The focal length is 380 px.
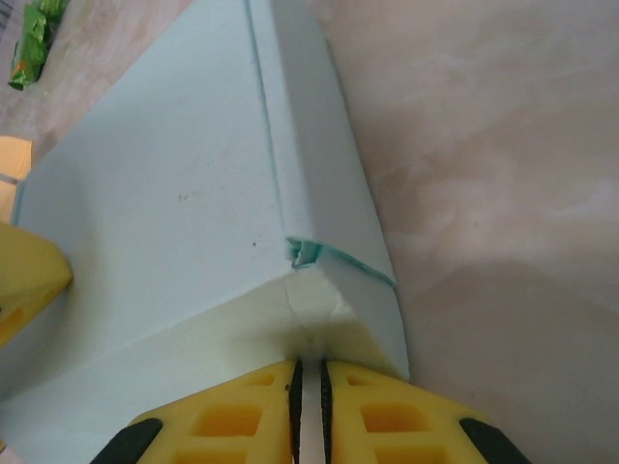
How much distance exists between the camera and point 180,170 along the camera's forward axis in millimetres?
104

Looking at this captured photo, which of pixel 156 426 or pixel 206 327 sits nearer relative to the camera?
pixel 156 426

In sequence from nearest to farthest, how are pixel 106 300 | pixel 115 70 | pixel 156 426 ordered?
pixel 156 426, pixel 106 300, pixel 115 70

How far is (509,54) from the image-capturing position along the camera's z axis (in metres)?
0.098

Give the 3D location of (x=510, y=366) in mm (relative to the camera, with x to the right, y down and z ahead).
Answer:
(42, 28, 79)

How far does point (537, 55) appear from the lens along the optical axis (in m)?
0.094

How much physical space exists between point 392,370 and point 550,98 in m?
0.074

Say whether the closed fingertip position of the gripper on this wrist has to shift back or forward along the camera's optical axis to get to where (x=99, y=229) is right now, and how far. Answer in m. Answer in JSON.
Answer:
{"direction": "forward", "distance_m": 0.023}

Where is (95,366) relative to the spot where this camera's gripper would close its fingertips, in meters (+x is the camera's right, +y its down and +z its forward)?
(-0.058, -0.001, 0.007)

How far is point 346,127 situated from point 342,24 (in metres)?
0.049

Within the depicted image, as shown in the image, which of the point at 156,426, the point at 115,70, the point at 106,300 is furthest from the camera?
the point at 115,70

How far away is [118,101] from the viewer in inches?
5.46

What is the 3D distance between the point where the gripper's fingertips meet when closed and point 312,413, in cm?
1.7

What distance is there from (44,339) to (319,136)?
0.347 ft

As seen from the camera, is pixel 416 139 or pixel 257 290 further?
pixel 416 139

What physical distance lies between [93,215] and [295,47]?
8.2cm

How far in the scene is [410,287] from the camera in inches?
3.81

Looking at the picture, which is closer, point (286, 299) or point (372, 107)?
point (286, 299)

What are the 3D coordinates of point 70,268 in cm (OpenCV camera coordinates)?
(-7.6, 1.0, 12.0)

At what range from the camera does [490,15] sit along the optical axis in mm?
105

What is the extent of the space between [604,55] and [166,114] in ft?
0.380

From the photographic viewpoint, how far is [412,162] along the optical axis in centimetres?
10.6

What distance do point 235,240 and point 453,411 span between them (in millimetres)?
52

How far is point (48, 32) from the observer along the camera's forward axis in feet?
1.255

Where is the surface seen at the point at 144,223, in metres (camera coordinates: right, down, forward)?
(-0.045, -0.003, 0.103)

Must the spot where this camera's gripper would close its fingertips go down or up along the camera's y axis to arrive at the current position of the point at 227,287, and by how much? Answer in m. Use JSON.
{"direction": "up", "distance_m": 0.025}

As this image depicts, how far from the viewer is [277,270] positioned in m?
0.072
